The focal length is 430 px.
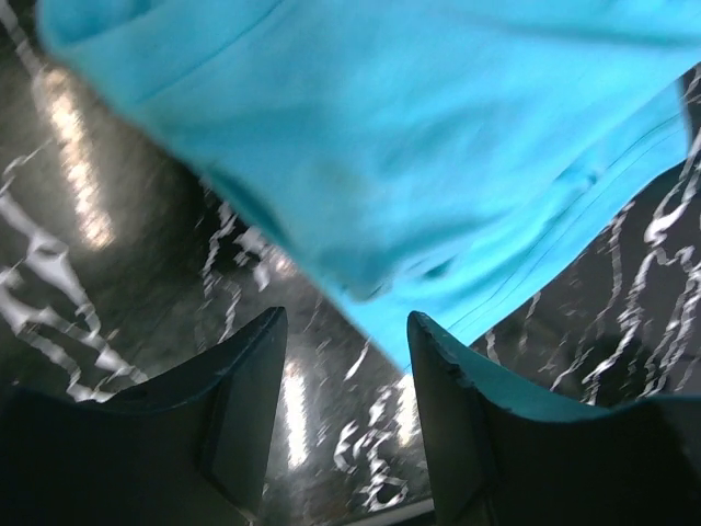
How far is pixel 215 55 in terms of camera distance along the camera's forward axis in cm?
12.2

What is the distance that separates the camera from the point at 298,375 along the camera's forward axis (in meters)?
0.20

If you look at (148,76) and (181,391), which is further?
(148,76)

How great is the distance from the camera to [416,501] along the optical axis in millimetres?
282

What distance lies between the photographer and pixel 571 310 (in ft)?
0.79

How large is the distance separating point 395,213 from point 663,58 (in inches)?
4.69

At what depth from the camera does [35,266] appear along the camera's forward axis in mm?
139

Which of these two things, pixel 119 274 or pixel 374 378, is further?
pixel 374 378

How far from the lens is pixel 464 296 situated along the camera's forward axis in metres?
0.20

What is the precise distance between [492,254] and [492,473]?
0.473ft

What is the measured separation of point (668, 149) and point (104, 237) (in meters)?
0.24

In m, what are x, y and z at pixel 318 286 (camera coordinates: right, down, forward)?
(-0.014, 0.008, 0.179)

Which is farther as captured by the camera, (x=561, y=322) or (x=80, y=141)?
(x=561, y=322)

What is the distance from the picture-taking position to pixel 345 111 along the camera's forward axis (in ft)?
0.46

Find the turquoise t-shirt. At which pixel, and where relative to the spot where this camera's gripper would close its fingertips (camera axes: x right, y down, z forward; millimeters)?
[416,132], offset (26, -69, 7)

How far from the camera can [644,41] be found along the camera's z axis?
0.16 m

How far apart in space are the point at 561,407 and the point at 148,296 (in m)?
0.14

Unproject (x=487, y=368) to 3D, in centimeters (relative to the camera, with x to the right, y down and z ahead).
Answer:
(3.0, 2.2, 9.3)
